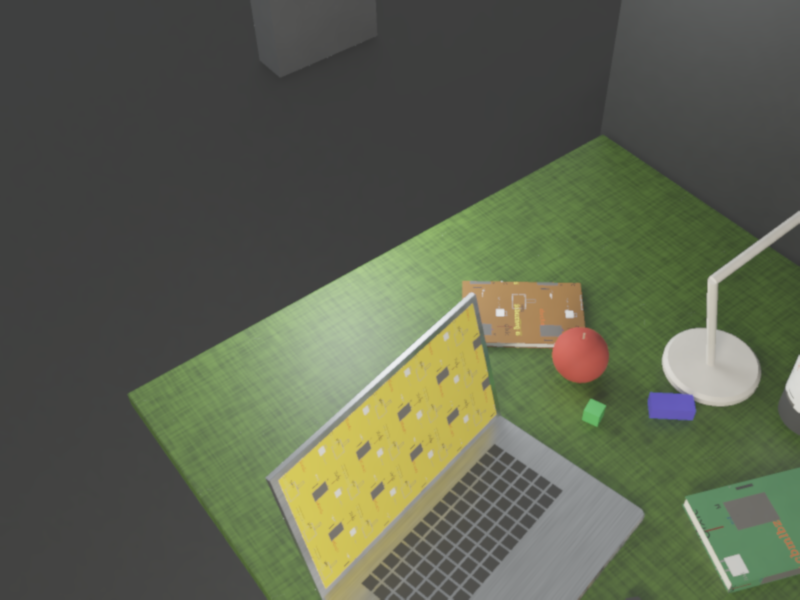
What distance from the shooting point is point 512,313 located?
1442 mm

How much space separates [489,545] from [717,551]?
276 mm

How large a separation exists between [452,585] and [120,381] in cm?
156.9

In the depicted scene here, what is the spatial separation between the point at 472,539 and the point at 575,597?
0.463ft

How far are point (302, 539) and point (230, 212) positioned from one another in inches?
77.37

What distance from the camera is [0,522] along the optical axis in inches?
87.53

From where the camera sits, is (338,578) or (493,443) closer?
(338,578)

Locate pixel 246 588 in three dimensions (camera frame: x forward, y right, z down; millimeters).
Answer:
(2097, -337, 633)

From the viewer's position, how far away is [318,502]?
3.550 ft

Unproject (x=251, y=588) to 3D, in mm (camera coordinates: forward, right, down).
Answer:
(2097, -326, 633)

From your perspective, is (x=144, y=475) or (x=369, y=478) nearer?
(x=369, y=478)

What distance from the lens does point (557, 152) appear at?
10.107 feet

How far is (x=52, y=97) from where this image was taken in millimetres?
3356

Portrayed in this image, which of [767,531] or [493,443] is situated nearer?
[767,531]

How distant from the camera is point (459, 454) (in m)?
1.268

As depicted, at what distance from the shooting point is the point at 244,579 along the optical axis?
211.2 centimetres

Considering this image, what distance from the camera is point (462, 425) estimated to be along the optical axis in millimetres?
1252

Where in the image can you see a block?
[671, 406]

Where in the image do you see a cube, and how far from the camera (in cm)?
(593,412), 130.1 cm
